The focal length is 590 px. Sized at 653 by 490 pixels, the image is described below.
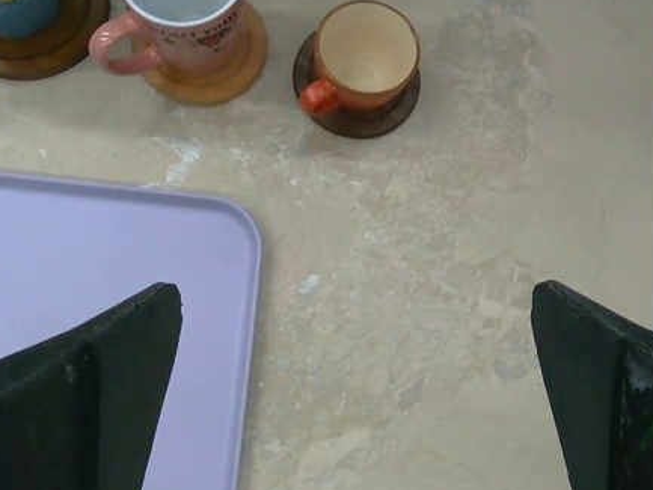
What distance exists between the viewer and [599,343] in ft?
0.35

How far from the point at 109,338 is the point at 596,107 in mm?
425

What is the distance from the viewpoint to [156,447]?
14.35 inches

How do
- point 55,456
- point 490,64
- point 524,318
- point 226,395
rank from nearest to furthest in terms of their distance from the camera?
1. point 55,456
2. point 226,395
3. point 524,318
4. point 490,64

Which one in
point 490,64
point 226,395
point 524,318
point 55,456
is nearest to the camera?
point 55,456

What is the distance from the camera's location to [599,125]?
1.423ft

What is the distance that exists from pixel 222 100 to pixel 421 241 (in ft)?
0.55

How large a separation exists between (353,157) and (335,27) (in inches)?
3.51

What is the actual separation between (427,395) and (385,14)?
246 millimetres

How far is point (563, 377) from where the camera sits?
12.6 centimetres

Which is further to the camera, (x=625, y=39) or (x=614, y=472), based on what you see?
(x=625, y=39)

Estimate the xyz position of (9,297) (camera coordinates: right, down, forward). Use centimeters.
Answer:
(-19.3, 3.2, 37.2)

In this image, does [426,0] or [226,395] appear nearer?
[226,395]

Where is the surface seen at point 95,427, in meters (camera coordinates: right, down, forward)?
(-0.040, 0.032, 0.105)

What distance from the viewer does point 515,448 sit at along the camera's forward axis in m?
0.39

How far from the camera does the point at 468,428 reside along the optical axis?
38.5cm

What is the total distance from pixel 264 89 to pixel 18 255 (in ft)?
0.62

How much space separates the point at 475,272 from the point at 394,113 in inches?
4.88

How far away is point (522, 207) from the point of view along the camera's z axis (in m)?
0.42

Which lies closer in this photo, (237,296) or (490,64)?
(237,296)

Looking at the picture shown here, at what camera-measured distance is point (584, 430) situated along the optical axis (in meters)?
0.12

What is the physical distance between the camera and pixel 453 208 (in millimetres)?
411

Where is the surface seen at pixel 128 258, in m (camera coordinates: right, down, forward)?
(-0.125, 0.008, 0.382)
